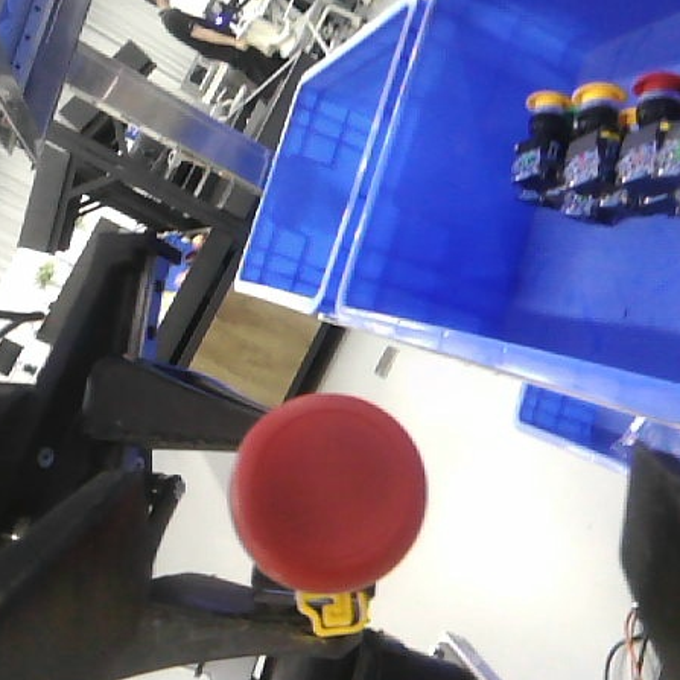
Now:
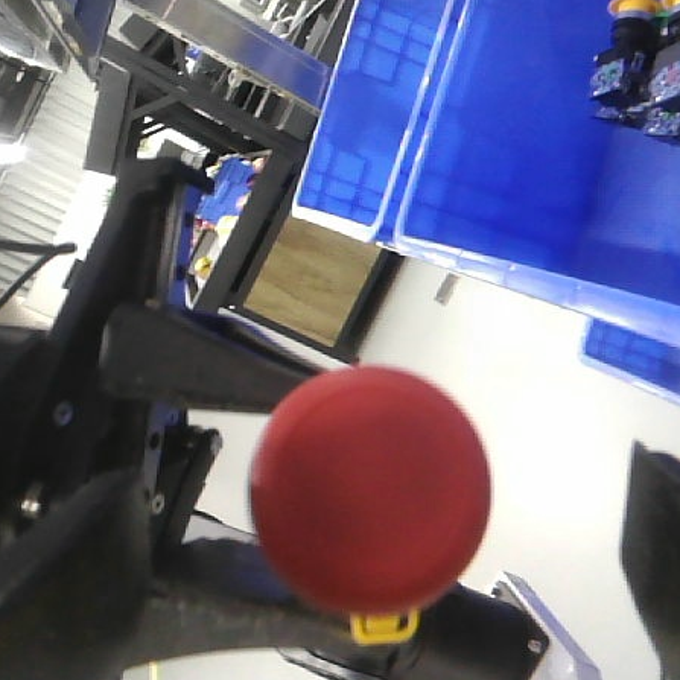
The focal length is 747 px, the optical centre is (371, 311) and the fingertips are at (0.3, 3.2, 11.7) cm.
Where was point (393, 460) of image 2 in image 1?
[343, 468]
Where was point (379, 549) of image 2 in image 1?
[333, 537]
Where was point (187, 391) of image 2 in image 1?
[162, 432]
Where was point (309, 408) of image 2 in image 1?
[279, 426]
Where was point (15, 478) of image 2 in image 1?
[4, 515]
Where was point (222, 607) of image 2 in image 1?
[194, 621]
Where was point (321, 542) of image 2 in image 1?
[287, 534]
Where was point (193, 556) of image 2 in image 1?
[162, 585]
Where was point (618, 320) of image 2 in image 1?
[540, 377]
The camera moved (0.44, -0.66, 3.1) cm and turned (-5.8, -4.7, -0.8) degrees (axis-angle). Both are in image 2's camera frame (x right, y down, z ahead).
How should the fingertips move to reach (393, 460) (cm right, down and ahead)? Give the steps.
Match in image 1: (343, 468)
Lens distortion: small
With the camera's turn undone = (343, 468) rotated by (5.8, 4.7, 0.8) degrees = (403, 390)
Disparity in y = 390 - 460 = -70 px
Pixels from centre = 390 - 311 = 79 px
Depth = (focal length × move down - pixels from centre × move ahead) / disparity = (747 × (-0.66) - 79 × 3.1) / (-70) = (-493.02 - 244.9) / (-70) = -737.92 / (-70) = 10.5 cm
Right of the camera = (x - centre x) × depth / focal length = (393 - 371) × 10.5 / 747 = 0.3 cm
Down from the camera = (y - centre y) × depth / focal length = (460 - 311) × 10.5 / 747 = 2.1 cm
From the fingertips = (right, down, depth) - fingertips = (0.3, 2.1, 10.5) - (0.3, 3.2, 11.7) = (0.0, -1.1, -1.2) cm
Between the fingers? maybe
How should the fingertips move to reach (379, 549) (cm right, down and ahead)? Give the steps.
Match in image 1: (333, 537)
Lens distortion: small
With the camera's turn undone = (333, 537) rotated by (5.8, 4.7, 0.8) degrees = (392, 456)
Disparity in y = 456 - 549 = -93 px
Pixels from centre = 456 - 311 = 145 px
Depth = (focal length × move down - pixels from centre × move ahead) / disparity = (747 × (-0.66) - 145 × 3.1) / (-93) = (-493.02 - 449.5) / (-93) = -942.52 / (-93) = 10.1 cm
Right of the camera = (x - centre x) × depth / focal length = (379 - 371) × 10.1 / 747 = 0.1 cm
Down from the camera = (y - centre y) × depth / focal length = (549 - 311) × 10.1 / 747 = 3.2 cm
From the fingertips = (right, down, depth) - fingertips = (0.1, 3.2, 10.1) - (0.3, 3.2, 11.7) = (-0.2, 0.0, -1.6) cm
Between the fingers? yes
